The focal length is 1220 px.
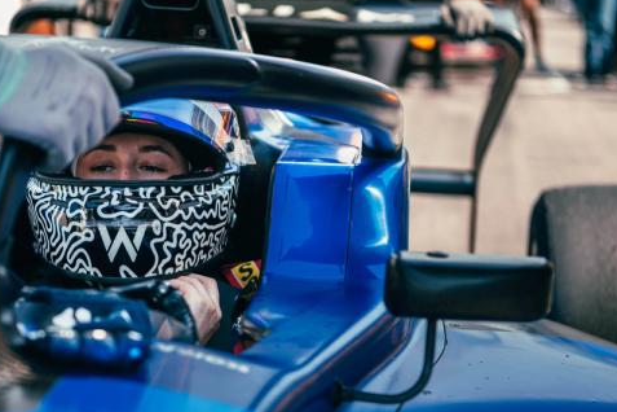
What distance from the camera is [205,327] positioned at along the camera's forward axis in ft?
7.06

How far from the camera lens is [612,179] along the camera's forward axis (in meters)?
7.29

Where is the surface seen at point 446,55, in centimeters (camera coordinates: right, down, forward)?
(153, -167, 1361)

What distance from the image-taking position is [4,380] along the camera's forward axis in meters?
1.54

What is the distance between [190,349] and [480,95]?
9729 millimetres

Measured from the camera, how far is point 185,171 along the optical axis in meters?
2.45

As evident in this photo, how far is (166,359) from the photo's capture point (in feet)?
5.49

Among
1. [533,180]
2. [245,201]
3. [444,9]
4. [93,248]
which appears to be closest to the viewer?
[93,248]

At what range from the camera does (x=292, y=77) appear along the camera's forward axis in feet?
6.36

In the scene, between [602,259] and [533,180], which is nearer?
[602,259]

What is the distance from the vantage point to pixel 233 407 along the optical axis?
1.61 m

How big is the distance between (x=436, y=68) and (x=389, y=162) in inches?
357

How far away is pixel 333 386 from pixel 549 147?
269 inches

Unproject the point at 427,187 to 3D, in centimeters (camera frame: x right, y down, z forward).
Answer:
(39, -6, 401)

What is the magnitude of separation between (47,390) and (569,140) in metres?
7.63

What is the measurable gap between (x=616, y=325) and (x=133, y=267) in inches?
52.4

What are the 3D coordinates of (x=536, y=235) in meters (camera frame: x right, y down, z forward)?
(0.60, 0.08, 3.24)

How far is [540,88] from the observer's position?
11978 mm

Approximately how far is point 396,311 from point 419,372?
404mm

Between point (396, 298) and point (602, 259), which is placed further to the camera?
point (602, 259)

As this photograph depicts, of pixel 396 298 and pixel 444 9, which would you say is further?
pixel 444 9

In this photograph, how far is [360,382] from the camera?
2.04m

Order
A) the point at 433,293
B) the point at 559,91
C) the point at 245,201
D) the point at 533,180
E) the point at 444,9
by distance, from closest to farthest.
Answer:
the point at 433,293, the point at 245,201, the point at 444,9, the point at 533,180, the point at 559,91
